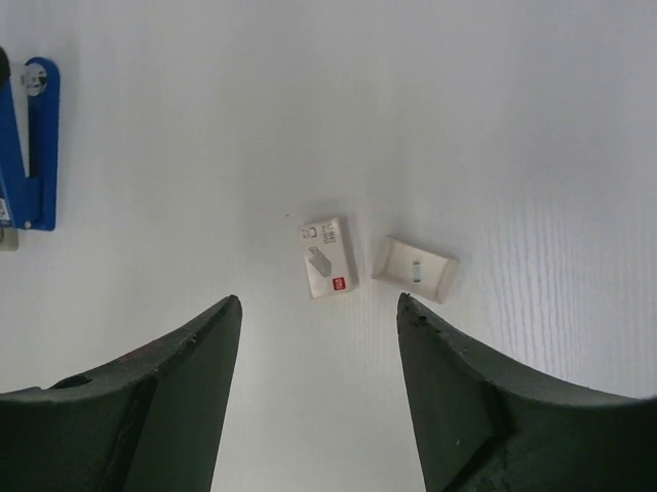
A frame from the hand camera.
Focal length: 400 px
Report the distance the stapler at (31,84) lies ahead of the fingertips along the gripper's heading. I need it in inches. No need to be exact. 10 inches.
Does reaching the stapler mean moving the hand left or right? Left.
